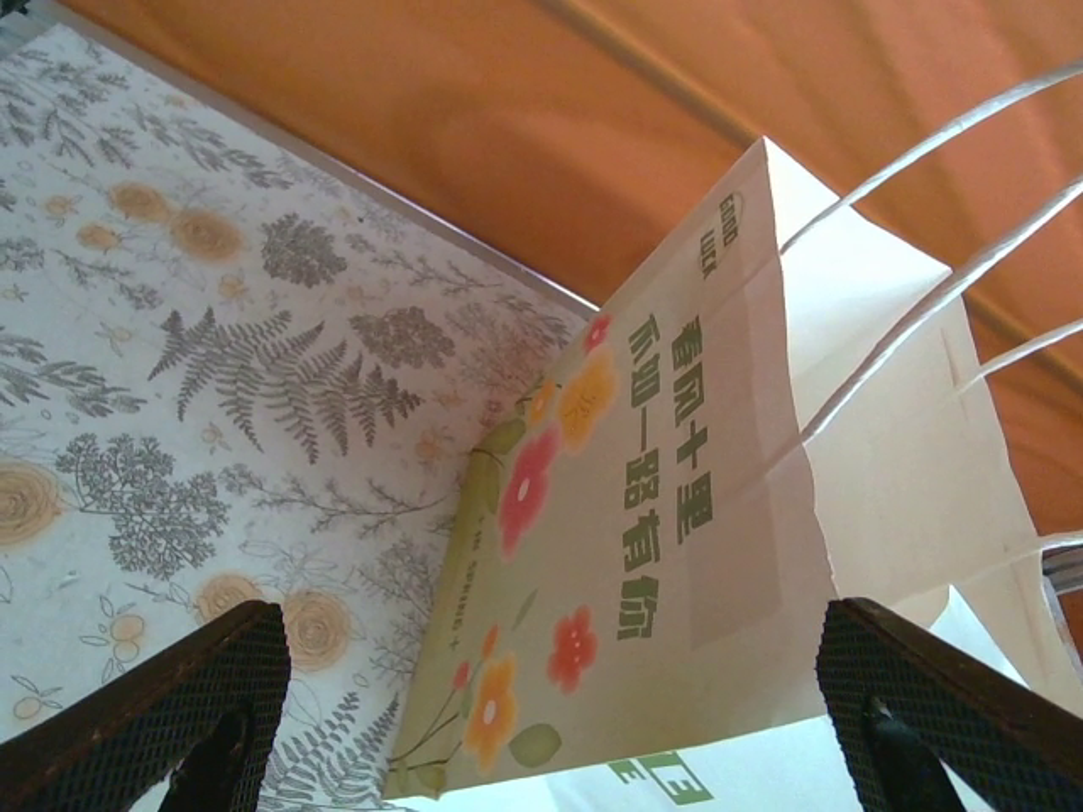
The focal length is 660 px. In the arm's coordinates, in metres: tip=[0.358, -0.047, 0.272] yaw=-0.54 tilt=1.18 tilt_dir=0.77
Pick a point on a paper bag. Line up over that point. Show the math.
Paper bag: at (655, 545)
Where the gripper would land: (219, 801)
Error right in the picture ≈ 0.079 m
Error up in the picture ≈ 0.058 m
Picture right, in the arm's axes = (cos(yaw), sin(yaw)) = (cos(-0.54), sin(-0.54)) = (0.858, -0.514)
Picture up, in the arm's axes = (-sin(yaw), cos(yaw)) = (0.514, 0.858)
Move = error right × picture right + error up × picture up = 0.079 × (0.858, -0.514) + 0.058 × (0.514, 0.858) = (0.098, 0.009) m
Goal = tip + move = (0.358, -0.047) + (0.098, 0.009) = (0.456, -0.038) m
Distance to move = √(0.098² + 0.009²) = 0.098 m
Lined up already (within 0.02 m)? 0.098 ≥ 0.02, so no
